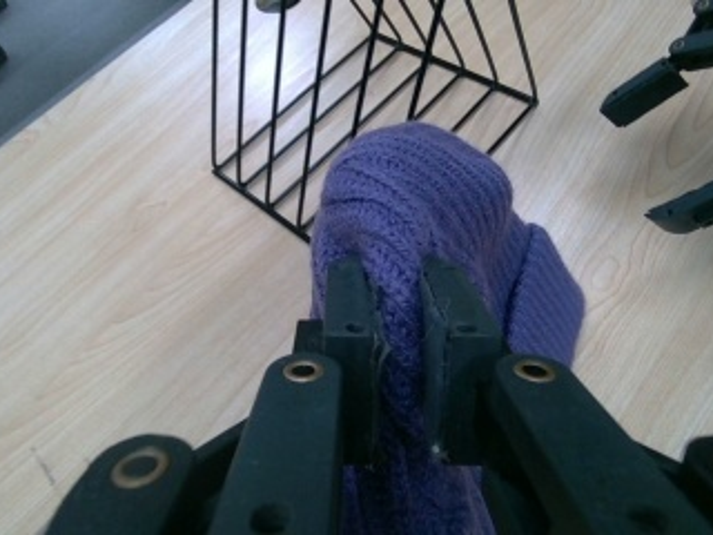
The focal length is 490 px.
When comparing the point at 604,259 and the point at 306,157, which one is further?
the point at 306,157

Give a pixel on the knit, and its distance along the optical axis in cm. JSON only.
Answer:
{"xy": [426, 210], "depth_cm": 11.7}

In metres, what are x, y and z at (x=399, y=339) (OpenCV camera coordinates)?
(0.008, 0.014, 0.095)

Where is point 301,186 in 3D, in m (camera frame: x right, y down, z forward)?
(-0.037, -0.055, 0.326)

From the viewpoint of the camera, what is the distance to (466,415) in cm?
8.1

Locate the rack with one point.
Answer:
(315, 110)

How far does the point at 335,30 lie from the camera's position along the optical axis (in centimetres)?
43.4

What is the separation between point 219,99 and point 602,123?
301 mm

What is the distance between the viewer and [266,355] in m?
0.291

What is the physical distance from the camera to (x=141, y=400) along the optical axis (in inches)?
11.28

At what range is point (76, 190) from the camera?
0.379 metres

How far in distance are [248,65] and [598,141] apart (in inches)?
11.51

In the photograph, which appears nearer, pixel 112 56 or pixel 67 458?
pixel 67 458

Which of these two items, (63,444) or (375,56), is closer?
(63,444)

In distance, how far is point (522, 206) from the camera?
1.048ft

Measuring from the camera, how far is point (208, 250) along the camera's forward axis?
334mm

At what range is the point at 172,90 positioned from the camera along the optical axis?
42.4 centimetres

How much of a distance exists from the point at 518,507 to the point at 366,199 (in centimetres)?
7.3

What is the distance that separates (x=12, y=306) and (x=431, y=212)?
0.341 metres
